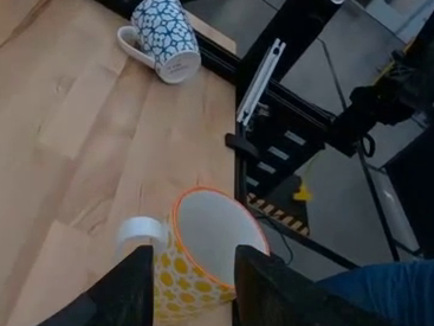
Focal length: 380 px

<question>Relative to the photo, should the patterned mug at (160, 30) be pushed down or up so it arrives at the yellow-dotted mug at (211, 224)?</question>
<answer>Down.</answer>
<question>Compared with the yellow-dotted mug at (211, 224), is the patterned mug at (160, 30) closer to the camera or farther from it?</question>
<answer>Farther.</answer>
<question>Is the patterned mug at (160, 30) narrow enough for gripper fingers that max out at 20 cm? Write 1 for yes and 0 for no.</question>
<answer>1</answer>
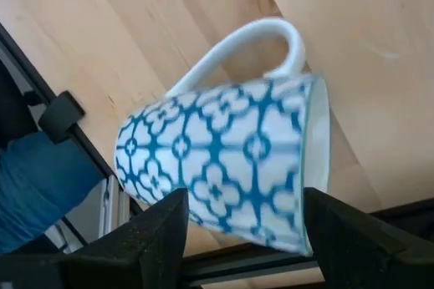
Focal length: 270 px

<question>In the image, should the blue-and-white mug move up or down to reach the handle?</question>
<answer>Up.</answer>
